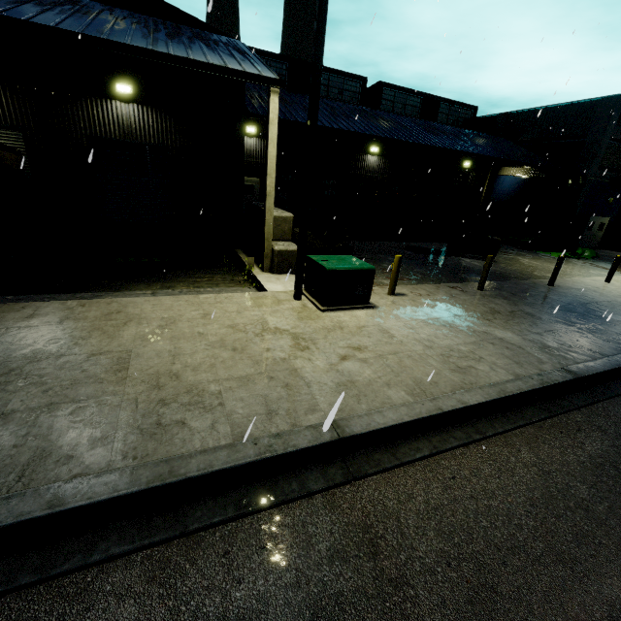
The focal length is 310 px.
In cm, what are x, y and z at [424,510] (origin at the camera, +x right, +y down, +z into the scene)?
(123, 217, 336)

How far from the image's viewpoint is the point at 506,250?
813 inches

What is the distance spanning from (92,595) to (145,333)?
4.04m

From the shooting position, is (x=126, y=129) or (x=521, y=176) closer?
(x=126, y=129)

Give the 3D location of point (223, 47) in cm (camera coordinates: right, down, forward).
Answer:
(-296, -897, 1057)

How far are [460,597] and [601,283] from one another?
52.4 feet

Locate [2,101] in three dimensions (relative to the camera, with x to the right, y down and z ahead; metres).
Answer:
(-10.95, -7.43, 11.04)

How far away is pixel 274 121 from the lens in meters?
9.23

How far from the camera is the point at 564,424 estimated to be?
492cm

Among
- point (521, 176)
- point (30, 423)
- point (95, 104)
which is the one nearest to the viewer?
point (30, 423)

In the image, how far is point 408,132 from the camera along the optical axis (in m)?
19.2

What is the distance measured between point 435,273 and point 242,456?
38.3ft

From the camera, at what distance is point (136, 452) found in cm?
338

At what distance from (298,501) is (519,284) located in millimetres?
12195

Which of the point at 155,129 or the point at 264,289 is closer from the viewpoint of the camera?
the point at 264,289

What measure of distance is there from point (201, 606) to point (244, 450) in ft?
4.29

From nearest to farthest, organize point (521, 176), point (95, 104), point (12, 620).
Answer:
1. point (12, 620)
2. point (95, 104)
3. point (521, 176)

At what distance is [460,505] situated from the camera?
3467 millimetres

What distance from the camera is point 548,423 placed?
4.91 m

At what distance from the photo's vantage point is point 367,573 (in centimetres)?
276

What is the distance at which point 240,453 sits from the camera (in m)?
3.47

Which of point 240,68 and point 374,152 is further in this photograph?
point 374,152

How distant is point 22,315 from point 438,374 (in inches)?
309
